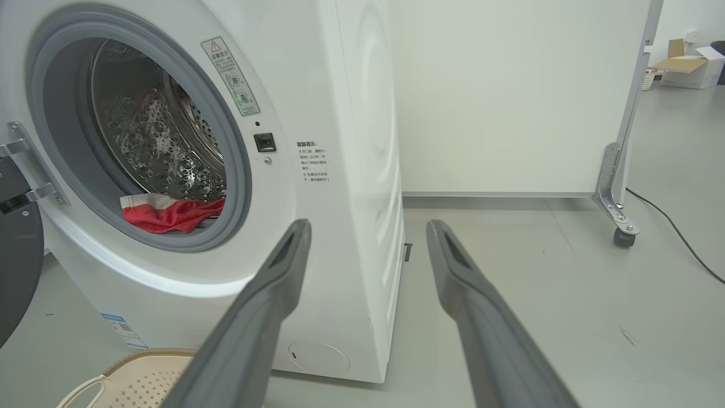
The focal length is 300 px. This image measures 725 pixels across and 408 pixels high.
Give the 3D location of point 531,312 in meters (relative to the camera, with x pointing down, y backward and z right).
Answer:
(0.250, -0.671, 0.388)

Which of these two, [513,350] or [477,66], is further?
[477,66]

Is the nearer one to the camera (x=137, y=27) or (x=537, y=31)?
(x=137, y=27)

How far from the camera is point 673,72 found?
2.550 metres

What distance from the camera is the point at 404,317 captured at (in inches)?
27.37

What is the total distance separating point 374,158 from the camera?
1.548ft

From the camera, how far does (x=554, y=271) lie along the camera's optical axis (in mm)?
773

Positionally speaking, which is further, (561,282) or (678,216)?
(678,216)

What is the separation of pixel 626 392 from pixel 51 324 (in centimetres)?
141.6

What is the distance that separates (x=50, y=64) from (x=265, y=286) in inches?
19.77

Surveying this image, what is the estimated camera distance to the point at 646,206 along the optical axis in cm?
97.4

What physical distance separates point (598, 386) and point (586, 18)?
32.73 inches

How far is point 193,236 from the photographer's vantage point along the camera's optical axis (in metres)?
0.447

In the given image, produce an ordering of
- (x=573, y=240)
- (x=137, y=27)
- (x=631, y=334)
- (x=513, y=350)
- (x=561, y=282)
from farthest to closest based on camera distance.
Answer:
(x=573, y=240)
(x=561, y=282)
(x=631, y=334)
(x=137, y=27)
(x=513, y=350)

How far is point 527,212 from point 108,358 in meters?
1.281

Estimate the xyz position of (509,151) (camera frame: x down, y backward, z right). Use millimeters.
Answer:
(-161, -930, 448)

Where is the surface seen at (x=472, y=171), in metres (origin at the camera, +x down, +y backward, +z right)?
(-0.106, -0.982, 0.355)

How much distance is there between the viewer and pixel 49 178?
447 mm

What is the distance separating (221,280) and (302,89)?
1.154 feet

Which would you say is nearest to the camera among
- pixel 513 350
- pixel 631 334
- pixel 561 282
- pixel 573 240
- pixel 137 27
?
pixel 513 350

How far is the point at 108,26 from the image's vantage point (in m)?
0.312

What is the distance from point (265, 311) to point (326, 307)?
39.7 cm

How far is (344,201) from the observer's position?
345 millimetres
